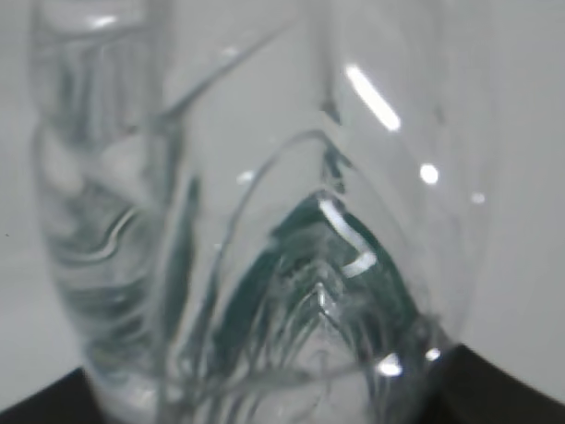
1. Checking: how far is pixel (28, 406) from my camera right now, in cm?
6.6 centimetres
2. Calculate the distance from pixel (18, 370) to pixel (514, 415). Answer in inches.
11.0 inches
